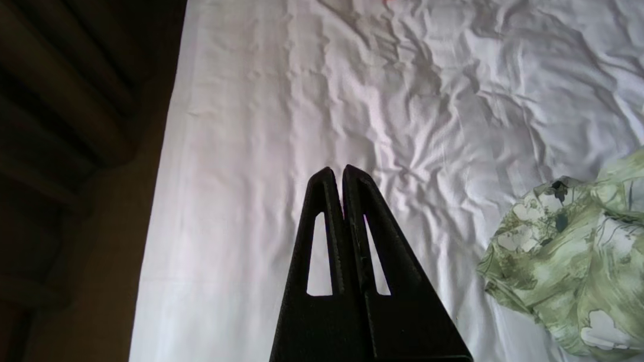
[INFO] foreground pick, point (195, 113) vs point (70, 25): Point (195, 113)
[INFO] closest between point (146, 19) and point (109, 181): Point (109, 181)
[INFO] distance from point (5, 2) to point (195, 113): 71.0 cm
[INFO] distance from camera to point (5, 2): 91.7 cm
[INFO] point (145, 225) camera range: 123.7 cm
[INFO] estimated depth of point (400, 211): 55.2 cm
